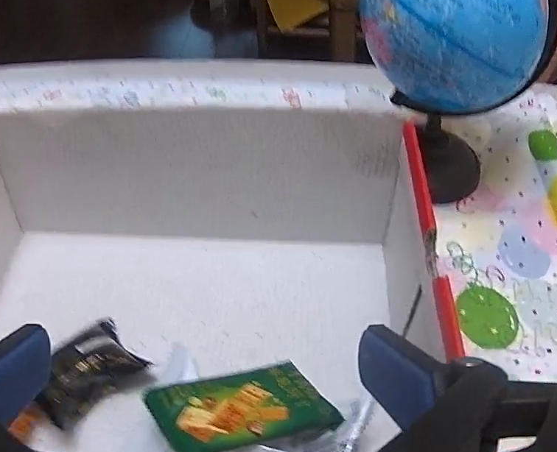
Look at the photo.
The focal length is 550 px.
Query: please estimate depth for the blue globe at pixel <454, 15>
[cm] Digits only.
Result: 30.4
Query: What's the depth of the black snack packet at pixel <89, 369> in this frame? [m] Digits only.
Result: 0.280
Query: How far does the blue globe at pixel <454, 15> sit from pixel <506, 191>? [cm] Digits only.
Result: 17.6
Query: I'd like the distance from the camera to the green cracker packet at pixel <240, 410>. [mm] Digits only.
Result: 244
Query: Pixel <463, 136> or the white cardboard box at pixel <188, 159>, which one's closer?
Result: white cardboard box at pixel <188, 159>
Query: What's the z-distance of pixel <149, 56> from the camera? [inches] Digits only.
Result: 82.5
